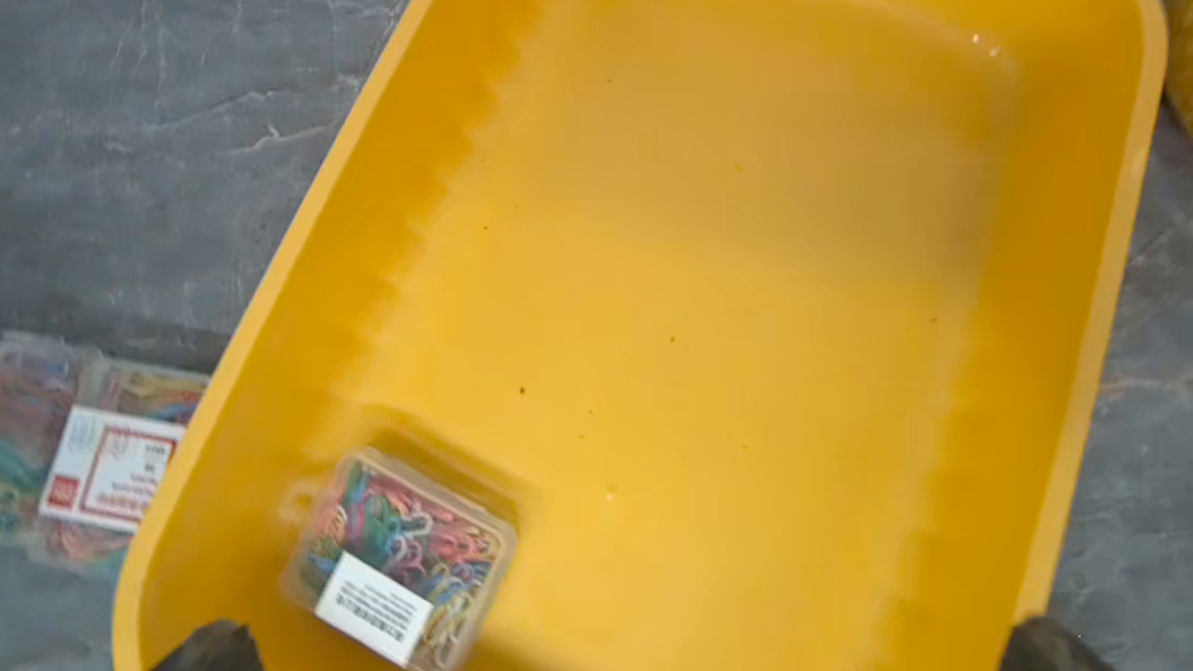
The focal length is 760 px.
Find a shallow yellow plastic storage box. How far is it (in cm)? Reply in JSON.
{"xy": [708, 234], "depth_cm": 31.3}
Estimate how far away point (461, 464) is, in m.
0.292
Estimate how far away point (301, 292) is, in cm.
25.6
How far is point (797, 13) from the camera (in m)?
0.335
